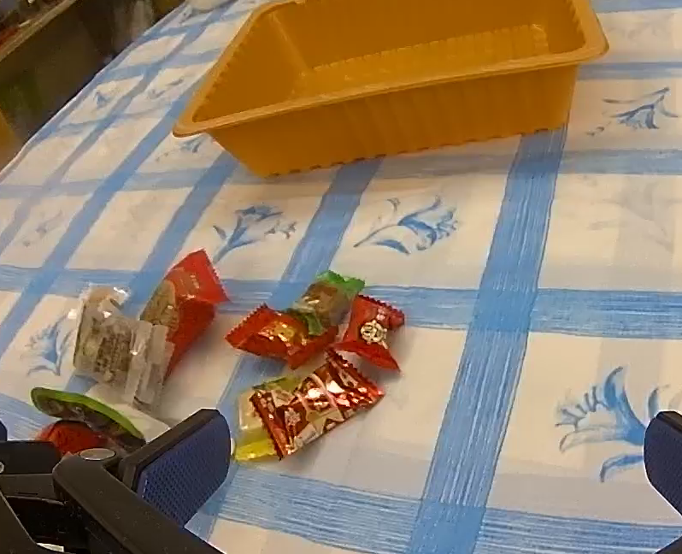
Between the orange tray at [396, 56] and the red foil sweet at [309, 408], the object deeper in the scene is the orange tray.
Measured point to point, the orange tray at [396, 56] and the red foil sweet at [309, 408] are 345mm apart.
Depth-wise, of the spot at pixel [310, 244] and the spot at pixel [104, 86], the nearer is the spot at pixel [310, 244].
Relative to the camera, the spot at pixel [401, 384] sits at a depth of 289mm.
